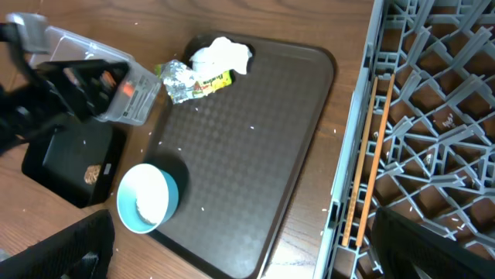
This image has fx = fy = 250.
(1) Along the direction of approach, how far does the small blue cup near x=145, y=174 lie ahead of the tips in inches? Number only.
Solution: 12.8
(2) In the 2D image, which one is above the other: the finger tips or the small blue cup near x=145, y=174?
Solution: The small blue cup near x=145, y=174
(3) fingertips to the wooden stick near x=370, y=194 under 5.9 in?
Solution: No
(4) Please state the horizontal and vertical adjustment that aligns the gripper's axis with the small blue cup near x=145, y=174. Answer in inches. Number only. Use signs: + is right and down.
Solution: (-7.4, 7.3)
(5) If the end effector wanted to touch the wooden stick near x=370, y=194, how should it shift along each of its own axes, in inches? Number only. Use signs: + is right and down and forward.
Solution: (6.5, 5.3, 7.9)
